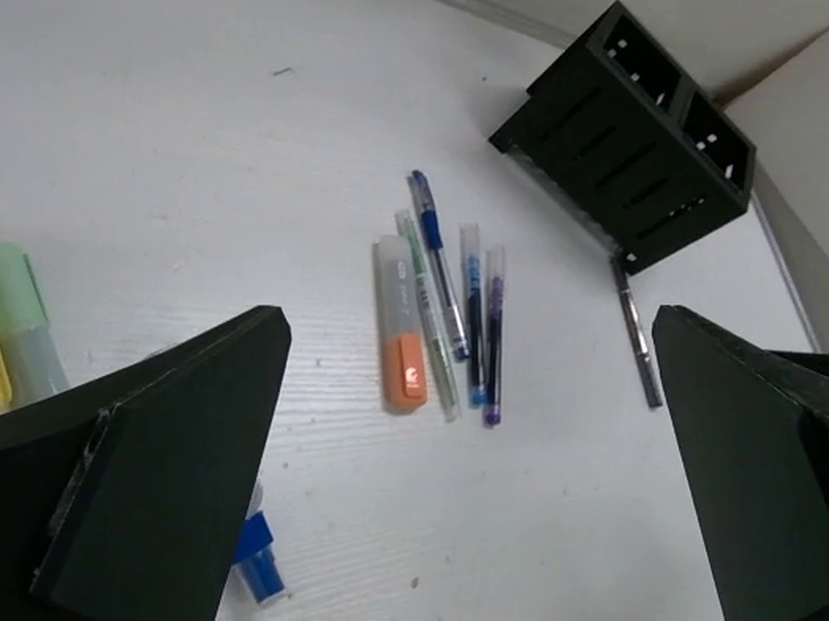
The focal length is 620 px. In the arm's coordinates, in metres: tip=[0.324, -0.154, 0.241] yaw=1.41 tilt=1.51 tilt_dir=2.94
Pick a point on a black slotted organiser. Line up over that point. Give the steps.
Black slotted organiser: at (617, 124)
Going straight down, the gripper lands at: (220, 499)
Gap right in the picture: about 0.207 m
Gap up in the picture: about 0.289 m
Picture right, in the arm's axes = (cos(yaw), sin(yaw)) = (cos(1.41), sin(1.41)) = (0.160, 0.987)
Picture up, in the arm's axes = (-sin(yaw), cos(yaw)) = (-0.987, 0.160)
Move = gap right * picture right + gap up * picture up = 0.207 * (0.160, 0.987) + 0.289 * (-0.987, 0.160) = (-0.252, 0.251) m
Target = tip + move = (0.324, -0.154) + (-0.252, 0.251) = (0.072, 0.097) m
Length of the move = sqrt((-0.252)^2 + 0.251^2) = 0.356 m
Lined up already (within 0.02 m)? 0.356 >= 0.02, so no
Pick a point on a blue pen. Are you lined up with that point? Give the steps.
Blue pen: at (420, 185)
Going straight down, the gripper lands at: (220, 499)
Gap right in the picture: about 0.089 m
Gap up in the picture: about 0.238 m
Picture right, in the arm's axes = (cos(yaw), sin(yaw)) = (cos(1.41), sin(1.41)) = (0.160, 0.987)
Picture up, in the arm's axes = (-sin(yaw), cos(yaw)) = (-0.987, 0.160)
Move = gap right * picture right + gap up * picture up = 0.089 * (0.160, 0.987) + 0.238 * (-0.987, 0.160) = (-0.221, 0.126) m
Target = tip + move = (0.324, -0.154) + (-0.221, 0.126) = (0.103, -0.028) m
Length of the move = sqrt((-0.221)^2 + 0.126^2) = 0.254 m
Lined up (within 0.02 m)? 0.254 >= 0.02, so no
